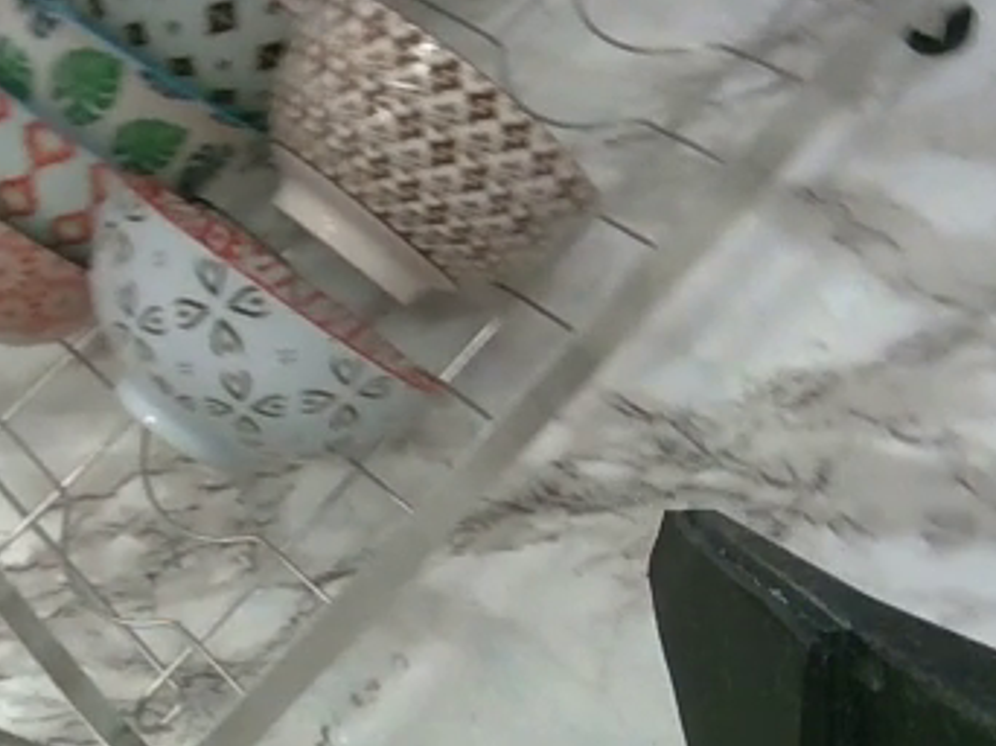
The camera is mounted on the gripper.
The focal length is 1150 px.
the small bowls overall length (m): 0.09
